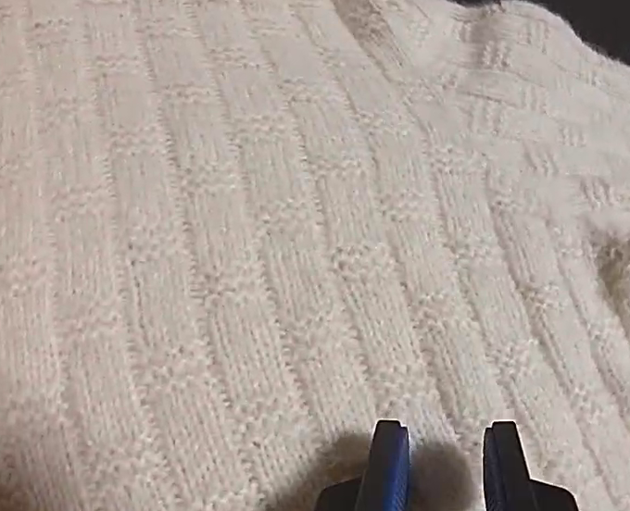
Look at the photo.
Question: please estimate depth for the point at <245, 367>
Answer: 5.2 in.

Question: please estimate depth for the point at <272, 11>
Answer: 8.2 in.

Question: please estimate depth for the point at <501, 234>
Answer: 6.6 in.

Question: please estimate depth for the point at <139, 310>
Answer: 5.3 in.

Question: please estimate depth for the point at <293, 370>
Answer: 5.3 in.

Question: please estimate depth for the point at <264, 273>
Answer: 5.8 in.

